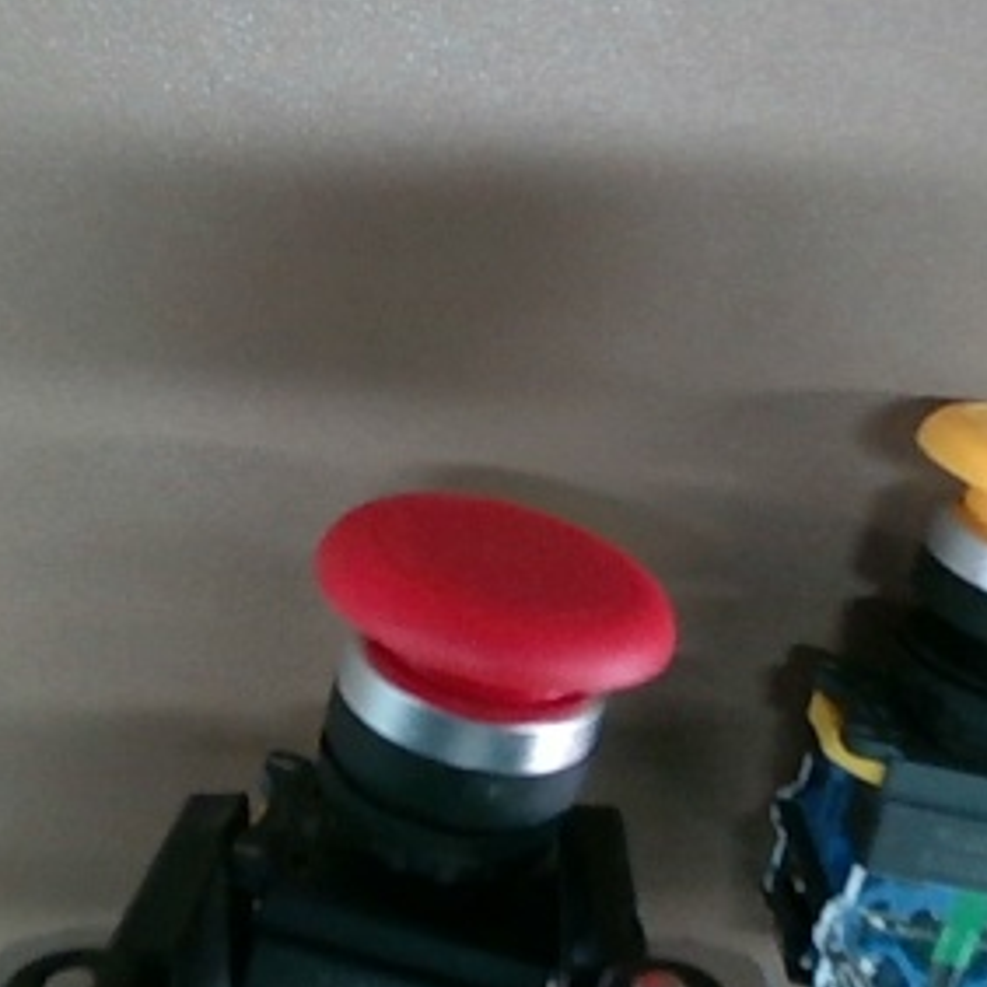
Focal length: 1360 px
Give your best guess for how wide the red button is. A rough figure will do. 4cm.
